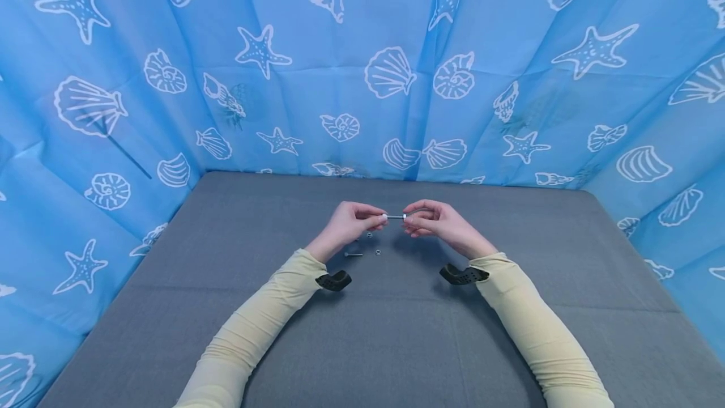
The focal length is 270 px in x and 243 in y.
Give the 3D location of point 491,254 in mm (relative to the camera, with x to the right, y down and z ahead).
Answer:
(200, 86, 402)

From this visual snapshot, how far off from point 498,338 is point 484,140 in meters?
0.42

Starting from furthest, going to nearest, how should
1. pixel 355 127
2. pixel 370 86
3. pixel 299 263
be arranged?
1. pixel 355 127
2. pixel 370 86
3. pixel 299 263

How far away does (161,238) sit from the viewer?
22.89 inches

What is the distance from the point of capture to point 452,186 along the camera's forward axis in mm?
688

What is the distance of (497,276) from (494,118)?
0.35 meters

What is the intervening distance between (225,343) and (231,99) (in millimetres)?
500

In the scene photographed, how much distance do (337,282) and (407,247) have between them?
19.6cm

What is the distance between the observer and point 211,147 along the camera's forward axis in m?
0.69

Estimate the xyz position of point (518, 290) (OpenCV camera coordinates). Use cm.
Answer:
(22.5, 13.6, 37.7)

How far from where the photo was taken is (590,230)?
1.908ft

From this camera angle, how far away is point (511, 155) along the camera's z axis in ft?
2.02

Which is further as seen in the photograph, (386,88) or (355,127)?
(355,127)

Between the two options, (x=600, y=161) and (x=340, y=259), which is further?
(x=600, y=161)

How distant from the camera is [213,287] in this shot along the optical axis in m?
0.50

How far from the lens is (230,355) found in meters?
0.35

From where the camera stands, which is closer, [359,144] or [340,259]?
[340,259]

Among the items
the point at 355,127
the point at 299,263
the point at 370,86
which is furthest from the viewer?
the point at 355,127

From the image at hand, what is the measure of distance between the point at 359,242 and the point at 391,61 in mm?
388

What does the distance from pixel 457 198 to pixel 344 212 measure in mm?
325

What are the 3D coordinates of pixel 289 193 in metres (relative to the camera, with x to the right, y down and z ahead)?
(-0.172, -0.027, 0.675)

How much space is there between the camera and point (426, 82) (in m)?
0.47

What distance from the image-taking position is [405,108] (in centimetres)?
53.7
